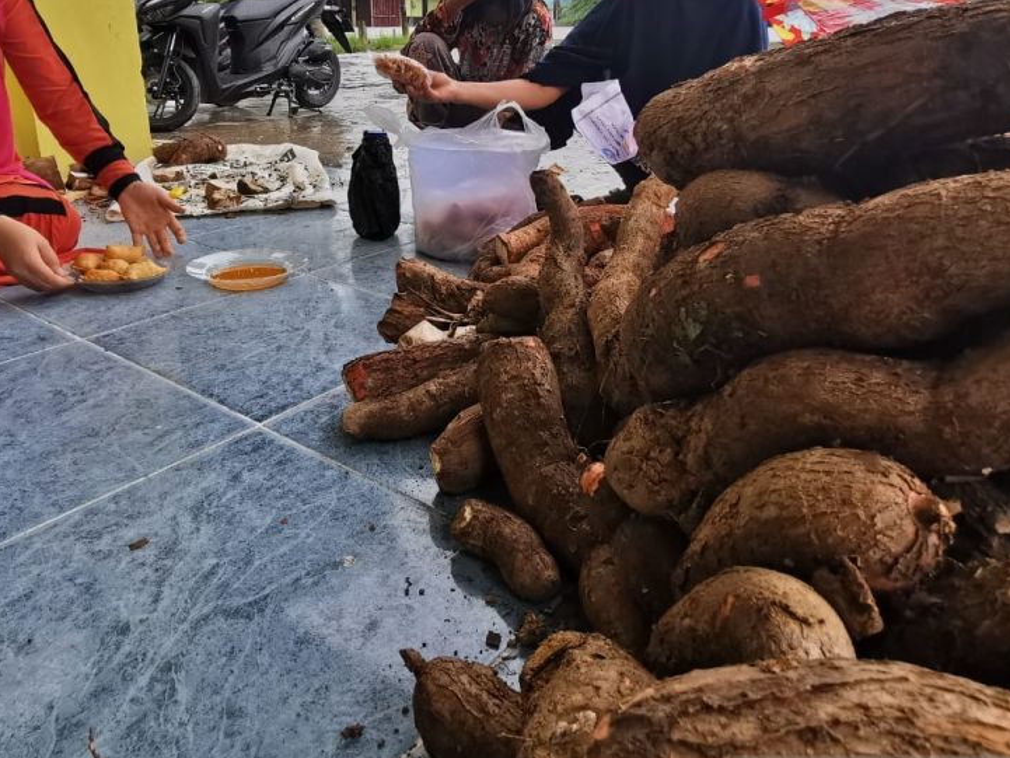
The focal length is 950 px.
The breadth of the black plastic bag at (x=376, y=189) is about 0.4 feet.
The picture puts the black plastic bag at (x=376, y=189) at a depth of 6.7 feet.
The white plastic bag at (x=469, y=181) is at a depth of 6.2 feet.
